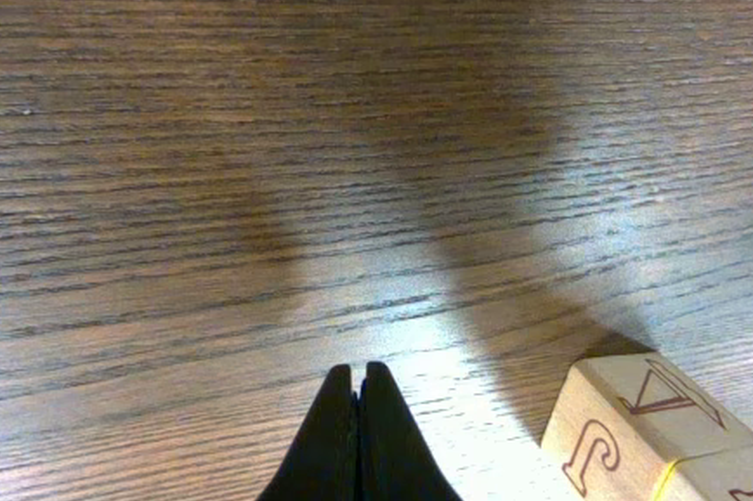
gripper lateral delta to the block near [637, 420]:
Right: 59 millimeters
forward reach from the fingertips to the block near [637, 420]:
16 millimeters
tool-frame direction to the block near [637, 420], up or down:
Down
